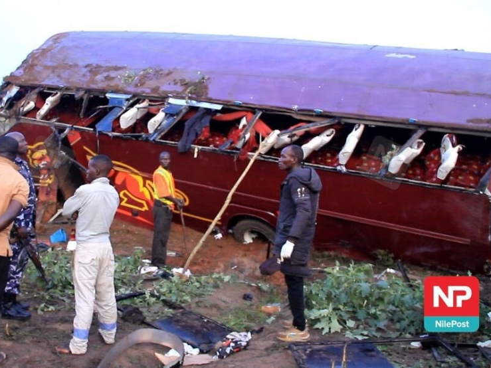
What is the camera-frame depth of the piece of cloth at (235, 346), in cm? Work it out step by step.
Opposite edges: (215, 351), (252, 334)
True size across the line of sight ~ 35.6 cm
Size in the image = sqrt((252 - 215)**2 + (351 - 334)**2) = 41 px
Focal length ~ 580 px
Depth = focal length * true size / size in the image = 580 * 35.6 / 41 = 503.6 cm
